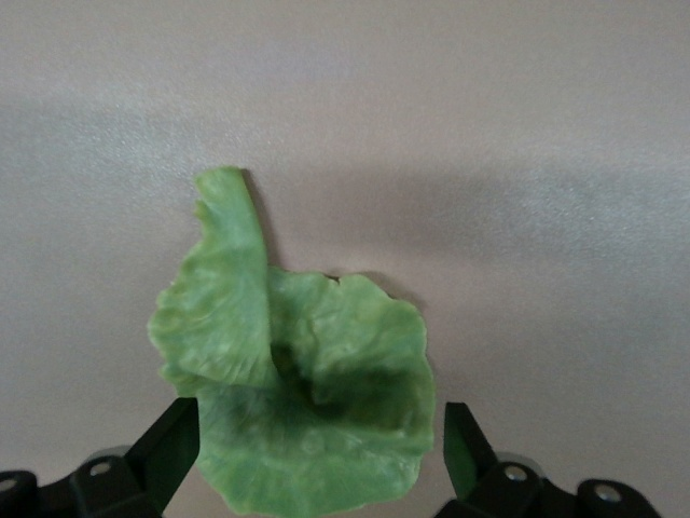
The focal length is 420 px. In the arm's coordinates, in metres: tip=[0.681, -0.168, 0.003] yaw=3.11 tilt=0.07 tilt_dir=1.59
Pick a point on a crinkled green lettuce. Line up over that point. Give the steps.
Crinkled green lettuce: at (307, 405)
Spot straight below the gripper: (322, 416)
Error right in the image ≈ -0.006 m
Error up in the image ≈ 0.005 m
Image right, in the arm's axes = (cos(yaw), sin(yaw)) = (cos(3.11), sin(3.11)) = (-1.000, 0.032)
Image up, in the arm's axes = (-sin(yaw), cos(yaw)) = (-0.032, -1.000)
Move = error right * image right + error up * image up = -0.006 * (-1.000, 0.032) + 0.005 * (-0.032, -1.000) = (0.006, -0.005) m
New position = tip + move = (0.681, -0.168) + (0.006, -0.005) = (0.687, -0.173) m
Length of the move = sqrt(0.006^2 + (-0.005)^2) = 0.008 m
Lined up before moving (within 0.02 m)? 0.008 < 0.02, so yes
